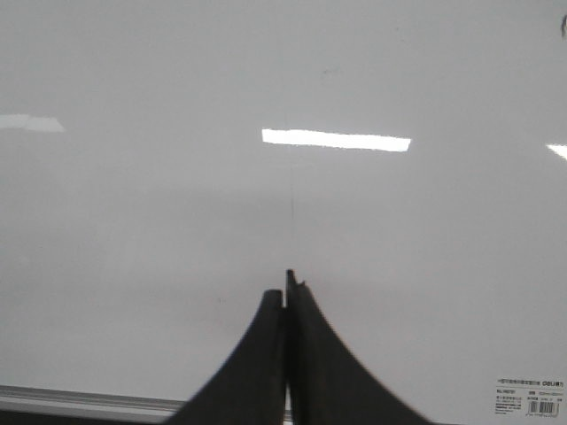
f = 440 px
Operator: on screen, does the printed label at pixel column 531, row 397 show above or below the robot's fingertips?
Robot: below
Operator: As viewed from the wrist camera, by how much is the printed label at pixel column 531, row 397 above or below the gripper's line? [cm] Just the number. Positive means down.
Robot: 17.0
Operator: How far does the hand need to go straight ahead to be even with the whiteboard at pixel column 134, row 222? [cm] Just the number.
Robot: 18.9
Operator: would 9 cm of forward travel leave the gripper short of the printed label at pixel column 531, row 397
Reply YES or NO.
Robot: YES
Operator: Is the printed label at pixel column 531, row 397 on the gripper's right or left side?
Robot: right
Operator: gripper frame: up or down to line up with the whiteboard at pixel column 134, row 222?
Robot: down
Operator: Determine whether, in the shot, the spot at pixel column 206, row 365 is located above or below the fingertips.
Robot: below
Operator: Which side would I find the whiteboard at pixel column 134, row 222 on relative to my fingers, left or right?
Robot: left
